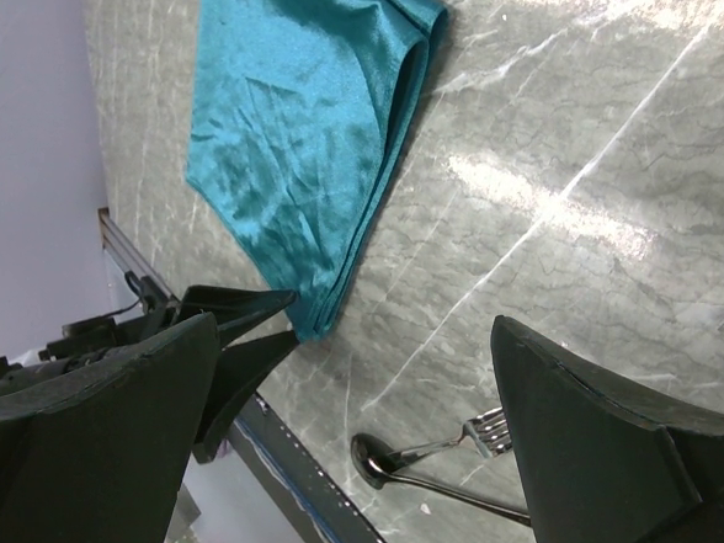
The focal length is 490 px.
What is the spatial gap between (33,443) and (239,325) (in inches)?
10.72

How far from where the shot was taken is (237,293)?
37.3 cm

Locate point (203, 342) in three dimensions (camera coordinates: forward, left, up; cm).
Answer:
(14.0, 4.5, -2.1)

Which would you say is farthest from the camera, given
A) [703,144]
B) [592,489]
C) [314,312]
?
[314,312]

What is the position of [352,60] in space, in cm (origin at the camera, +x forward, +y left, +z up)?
(28.1, 0.5, 12.3)

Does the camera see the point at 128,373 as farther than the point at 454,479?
No

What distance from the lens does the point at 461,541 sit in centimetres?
31.9

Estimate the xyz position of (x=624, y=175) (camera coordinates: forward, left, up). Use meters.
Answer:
(0.187, -0.103, 0.038)

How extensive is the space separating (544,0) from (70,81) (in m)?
0.711

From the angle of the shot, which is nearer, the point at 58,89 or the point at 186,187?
the point at 186,187

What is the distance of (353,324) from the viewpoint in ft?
1.144

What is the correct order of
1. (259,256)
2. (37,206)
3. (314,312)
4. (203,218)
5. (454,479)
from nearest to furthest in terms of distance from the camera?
1. (454,479)
2. (314,312)
3. (259,256)
4. (203,218)
5. (37,206)

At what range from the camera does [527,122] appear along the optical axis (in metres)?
0.212

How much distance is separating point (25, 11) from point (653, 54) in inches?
29.28

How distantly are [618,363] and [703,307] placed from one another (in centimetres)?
4.4

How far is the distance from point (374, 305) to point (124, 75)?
1.509ft

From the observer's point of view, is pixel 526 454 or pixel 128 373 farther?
pixel 526 454

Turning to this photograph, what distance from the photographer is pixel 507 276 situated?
0.787 feet

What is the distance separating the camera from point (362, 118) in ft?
0.937

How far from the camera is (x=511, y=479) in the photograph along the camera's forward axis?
271mm

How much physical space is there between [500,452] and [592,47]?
8.19 inches

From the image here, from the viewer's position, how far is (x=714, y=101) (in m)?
0.160

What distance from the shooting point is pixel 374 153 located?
28.4cm
